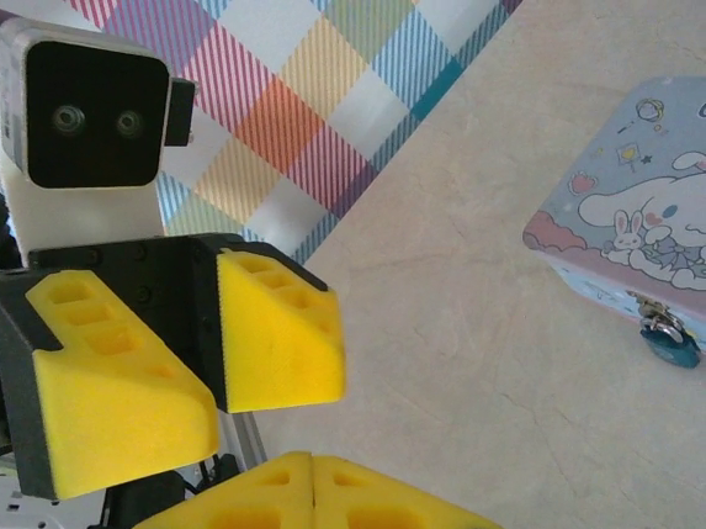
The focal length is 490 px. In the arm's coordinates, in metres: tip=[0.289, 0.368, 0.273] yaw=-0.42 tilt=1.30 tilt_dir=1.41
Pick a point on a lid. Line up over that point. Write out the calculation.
Lid: at (622, 218)
Where the gripper would land: below the picture
Offset right in the picture ~ 0.074 m
Offset up in the picture ~ 0.177 m
Picture right, in the arm's axes = (cos(yaw), sin(yaw)) = (cos(-0.42), sin(-0.42)) = (0.913, -0.408)
Picture up, in the arm's axes = (-sin(yaw), cos(yaw)) = (0.408, 0.913)
Move = offset right * picture right + offset up * picture up = 0.074 * (0.913, -0.408) + 0.177 * (0.408, 0.913) = (0.140, 0.131) m
Target = tip + move = (0.289, 0.368) + (0.140, 0.131) = (0.429, 0.499) m
Distance to move = sqrt(0.140**2 + 0.131**2) = 0.192 m
Already lined up (within 0.02 m)? 0.192 >= 0.02, so no
